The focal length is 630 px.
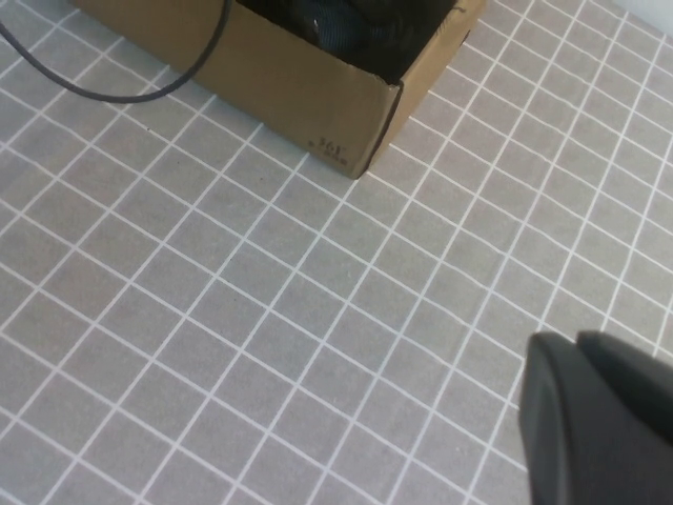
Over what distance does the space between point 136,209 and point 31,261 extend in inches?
3.26

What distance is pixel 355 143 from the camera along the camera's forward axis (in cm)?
49.8

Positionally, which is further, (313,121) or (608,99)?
(608,99)

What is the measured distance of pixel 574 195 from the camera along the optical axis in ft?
1.919

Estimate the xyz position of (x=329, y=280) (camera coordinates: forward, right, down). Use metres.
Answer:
(0.498, 0.001, 0.016)

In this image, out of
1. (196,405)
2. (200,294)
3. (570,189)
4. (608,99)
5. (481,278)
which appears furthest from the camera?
(608,99)

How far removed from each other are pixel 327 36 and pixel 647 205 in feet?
1.100

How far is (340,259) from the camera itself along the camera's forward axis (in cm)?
50.8

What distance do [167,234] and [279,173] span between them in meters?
0.107

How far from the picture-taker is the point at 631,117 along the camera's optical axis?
642mm

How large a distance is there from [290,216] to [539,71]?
315 mm

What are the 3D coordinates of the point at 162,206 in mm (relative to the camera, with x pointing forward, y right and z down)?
(496, -129, -42)

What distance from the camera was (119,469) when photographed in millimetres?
411

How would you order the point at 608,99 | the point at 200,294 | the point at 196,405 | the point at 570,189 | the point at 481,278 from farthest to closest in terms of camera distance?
the point at 608,99, the point at 570,189, the point at 481,278, the point at 200,294, the point at 196,405

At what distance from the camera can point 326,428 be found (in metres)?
0.449

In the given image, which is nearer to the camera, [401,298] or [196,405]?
[196,405]

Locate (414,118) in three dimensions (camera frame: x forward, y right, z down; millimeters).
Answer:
(585, 80, -131)

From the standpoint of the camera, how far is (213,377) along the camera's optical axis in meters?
0.448

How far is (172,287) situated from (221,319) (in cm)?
4.3

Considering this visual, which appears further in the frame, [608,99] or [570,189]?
[608,99]

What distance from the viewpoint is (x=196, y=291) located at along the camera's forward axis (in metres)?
0.472

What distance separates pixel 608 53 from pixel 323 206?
0.377m

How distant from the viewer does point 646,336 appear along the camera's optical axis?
0.537 m
